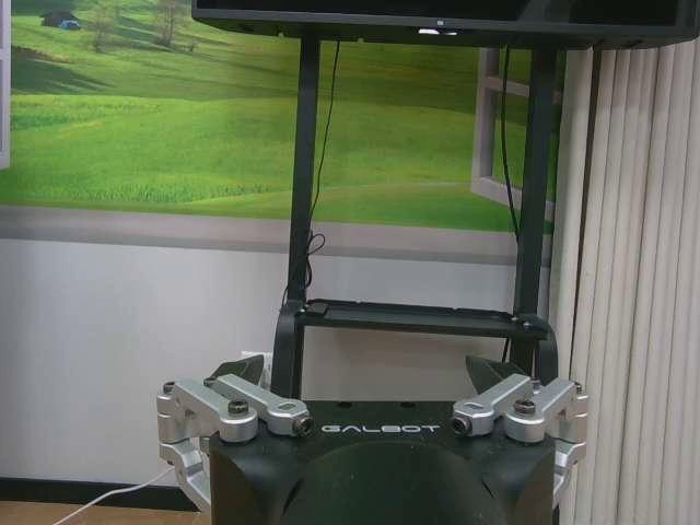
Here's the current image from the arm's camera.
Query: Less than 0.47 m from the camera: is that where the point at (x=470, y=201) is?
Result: nope
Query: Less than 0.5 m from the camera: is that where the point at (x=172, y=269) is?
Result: nope
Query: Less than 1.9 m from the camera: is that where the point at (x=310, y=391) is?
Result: yep
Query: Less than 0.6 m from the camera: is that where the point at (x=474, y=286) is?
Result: nope
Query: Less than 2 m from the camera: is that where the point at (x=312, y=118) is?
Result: yep
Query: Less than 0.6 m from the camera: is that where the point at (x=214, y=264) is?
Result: nope
